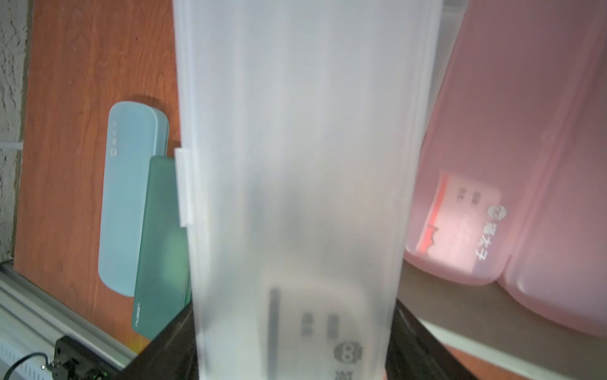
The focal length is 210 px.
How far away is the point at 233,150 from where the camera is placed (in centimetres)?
7.1

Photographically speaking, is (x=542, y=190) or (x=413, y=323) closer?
(x=413, y=323)

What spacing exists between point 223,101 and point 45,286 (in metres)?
0.459

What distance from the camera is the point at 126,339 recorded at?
0.283 m

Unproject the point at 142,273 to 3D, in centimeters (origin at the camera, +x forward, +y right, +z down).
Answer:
(23.5, -17.0, 8.7)

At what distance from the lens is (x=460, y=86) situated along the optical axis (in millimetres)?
153

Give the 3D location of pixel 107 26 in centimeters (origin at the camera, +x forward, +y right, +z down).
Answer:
(25.6, -22.8, -18.2)

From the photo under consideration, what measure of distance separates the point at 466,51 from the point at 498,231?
121 millimetres

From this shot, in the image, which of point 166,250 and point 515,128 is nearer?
point 515,128

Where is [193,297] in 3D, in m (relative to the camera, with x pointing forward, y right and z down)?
(0.080, -0.038, 0.038)

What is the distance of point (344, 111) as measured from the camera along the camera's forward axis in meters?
0.070

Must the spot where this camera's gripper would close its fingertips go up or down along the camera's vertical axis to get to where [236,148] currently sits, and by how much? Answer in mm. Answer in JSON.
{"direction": "up", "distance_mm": 63}

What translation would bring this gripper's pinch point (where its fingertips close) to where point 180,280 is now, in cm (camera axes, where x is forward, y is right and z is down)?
(12.7, -12.1, 3.9)

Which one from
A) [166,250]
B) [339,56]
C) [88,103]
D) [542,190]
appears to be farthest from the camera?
[88,103]

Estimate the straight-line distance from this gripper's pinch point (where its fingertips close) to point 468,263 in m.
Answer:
0.140

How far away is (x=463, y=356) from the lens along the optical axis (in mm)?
180

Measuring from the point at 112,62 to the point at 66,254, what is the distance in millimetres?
255

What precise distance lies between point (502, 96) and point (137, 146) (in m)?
0.331

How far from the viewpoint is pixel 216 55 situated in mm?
68

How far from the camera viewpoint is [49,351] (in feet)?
1.053

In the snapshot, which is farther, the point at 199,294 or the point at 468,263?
the point at 468,263

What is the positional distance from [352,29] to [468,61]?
0.140 metres

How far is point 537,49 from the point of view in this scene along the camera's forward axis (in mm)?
139

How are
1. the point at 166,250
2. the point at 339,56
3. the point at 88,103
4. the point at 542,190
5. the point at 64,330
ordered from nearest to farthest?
the point at 339,56 < the point at 542,190 < the point at 166,250 < the point at 88,103 < the point at 64,330

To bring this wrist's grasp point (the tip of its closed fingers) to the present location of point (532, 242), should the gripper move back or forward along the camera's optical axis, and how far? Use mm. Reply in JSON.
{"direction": "forward", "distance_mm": 48}

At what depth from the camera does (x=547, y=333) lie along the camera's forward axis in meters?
0.145

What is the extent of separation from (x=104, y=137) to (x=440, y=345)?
0.369 m
